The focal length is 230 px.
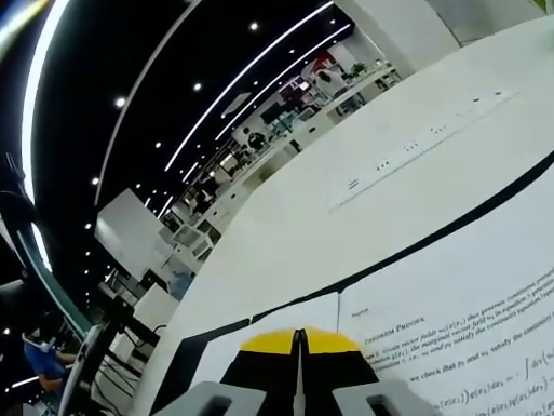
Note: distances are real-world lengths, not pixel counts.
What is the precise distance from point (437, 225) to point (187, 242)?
330.2 cm

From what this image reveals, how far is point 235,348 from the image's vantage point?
19.1cm

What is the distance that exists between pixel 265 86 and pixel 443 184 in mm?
6459

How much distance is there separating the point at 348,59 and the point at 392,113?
7168mm

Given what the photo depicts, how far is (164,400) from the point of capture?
19.5cm

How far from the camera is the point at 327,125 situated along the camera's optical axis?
1.987 meters

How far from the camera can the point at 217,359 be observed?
0.198 metres

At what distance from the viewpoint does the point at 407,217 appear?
162mm

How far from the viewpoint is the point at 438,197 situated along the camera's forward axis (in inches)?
5.80

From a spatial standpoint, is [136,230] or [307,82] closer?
[136,230]

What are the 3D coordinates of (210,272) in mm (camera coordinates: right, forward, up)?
(-160, 508, -149)

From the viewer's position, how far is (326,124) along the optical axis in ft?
6.521

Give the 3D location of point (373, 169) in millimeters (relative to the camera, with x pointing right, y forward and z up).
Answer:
(127, 283, 54)

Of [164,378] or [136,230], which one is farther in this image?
[136,230]

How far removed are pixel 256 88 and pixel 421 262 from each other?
653.8 cm

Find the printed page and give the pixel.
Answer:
[503, 345]

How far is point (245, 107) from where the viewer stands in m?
5.679

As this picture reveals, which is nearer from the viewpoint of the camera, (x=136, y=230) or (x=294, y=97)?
(x=136, y=230)
